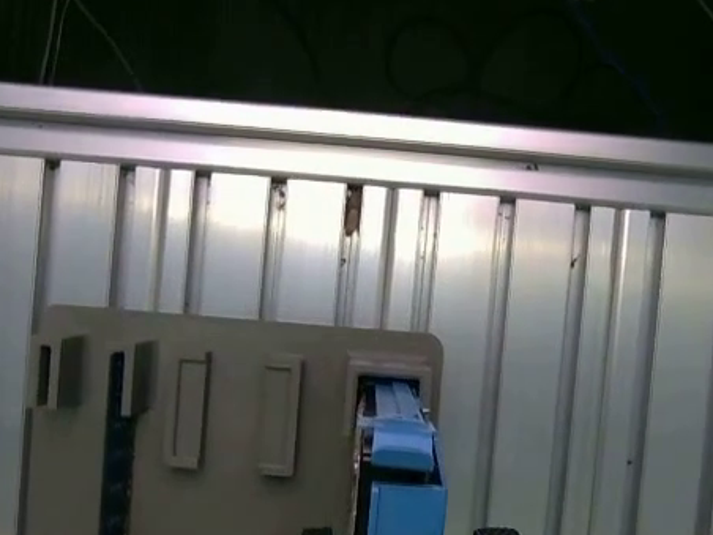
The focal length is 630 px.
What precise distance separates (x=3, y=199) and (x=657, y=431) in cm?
36.7

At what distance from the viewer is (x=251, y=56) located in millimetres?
1190

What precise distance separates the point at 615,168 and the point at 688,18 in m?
1.055

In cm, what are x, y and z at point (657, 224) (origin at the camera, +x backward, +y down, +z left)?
(-32.9, -2.2, -15.9)

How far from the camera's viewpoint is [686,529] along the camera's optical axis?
0.319m

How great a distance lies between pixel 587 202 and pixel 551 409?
11.1cm

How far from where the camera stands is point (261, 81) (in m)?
1.188

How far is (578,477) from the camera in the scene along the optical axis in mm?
322

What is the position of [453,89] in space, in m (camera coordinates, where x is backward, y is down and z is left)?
(-1.176, -0.328, -0.180)

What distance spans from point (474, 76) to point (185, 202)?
951 millimetres

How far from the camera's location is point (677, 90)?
1.169 meters

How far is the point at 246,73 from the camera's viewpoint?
3.903ft

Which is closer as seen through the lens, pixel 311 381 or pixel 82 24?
pixel 311 381

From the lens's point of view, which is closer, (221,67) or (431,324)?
(431,324)

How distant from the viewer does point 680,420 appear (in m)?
0.323

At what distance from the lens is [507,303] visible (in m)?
0.328

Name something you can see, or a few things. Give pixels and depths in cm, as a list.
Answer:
- disk (401,516): 16.5 cm
- ribbed bench (623,396): 32.4 cm
- grey holder (229,396): 31.7 cm
